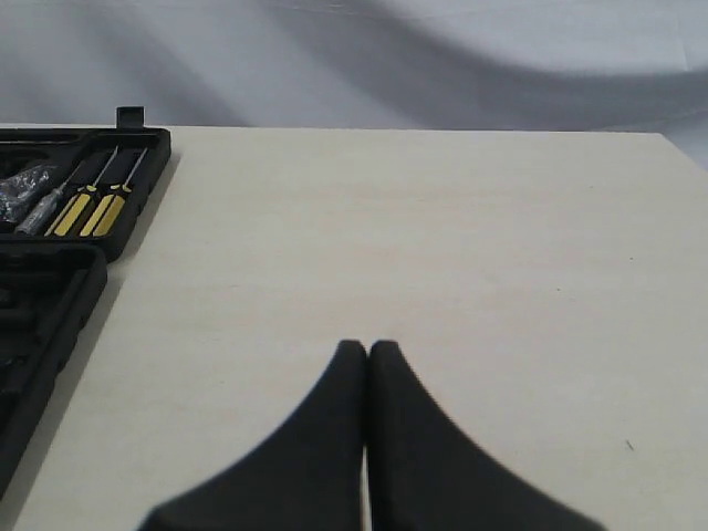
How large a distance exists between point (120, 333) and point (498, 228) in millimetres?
310

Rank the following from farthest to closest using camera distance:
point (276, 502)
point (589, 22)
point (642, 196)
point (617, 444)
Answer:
point (589, 22) → point (642, 196) → point (617, 444) → point (276, 502)

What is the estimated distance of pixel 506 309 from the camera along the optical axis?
0.387 m

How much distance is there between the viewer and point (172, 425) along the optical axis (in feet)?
0.992

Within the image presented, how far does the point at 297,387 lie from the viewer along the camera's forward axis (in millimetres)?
326

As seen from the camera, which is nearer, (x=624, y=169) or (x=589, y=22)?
(x=624, y=169)

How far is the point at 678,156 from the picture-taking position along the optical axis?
0.603m

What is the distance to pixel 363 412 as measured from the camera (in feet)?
0.299

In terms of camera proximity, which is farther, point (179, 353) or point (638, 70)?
point (638, 70)

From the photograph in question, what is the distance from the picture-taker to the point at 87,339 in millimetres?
352

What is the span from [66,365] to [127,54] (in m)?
0.617

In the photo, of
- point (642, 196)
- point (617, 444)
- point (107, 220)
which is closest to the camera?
point (617, 444)

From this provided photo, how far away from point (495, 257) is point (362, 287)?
115 mm

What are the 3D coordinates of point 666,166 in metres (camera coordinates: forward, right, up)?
(0.584, 0.333, 0.082)

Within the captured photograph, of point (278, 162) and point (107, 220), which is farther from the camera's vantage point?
point (278, 162)

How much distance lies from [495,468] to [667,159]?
62.9 cm

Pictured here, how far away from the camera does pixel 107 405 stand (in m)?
0.312

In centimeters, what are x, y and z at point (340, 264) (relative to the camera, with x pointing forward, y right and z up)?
(42.5, -1.0, -1.7)

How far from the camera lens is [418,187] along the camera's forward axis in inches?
20.80

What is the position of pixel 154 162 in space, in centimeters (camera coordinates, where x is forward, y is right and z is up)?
(50.7, -18.4, 7.6)

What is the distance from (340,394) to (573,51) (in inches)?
32.31

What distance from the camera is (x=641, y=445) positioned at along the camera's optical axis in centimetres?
30.0

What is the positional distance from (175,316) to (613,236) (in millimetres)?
360
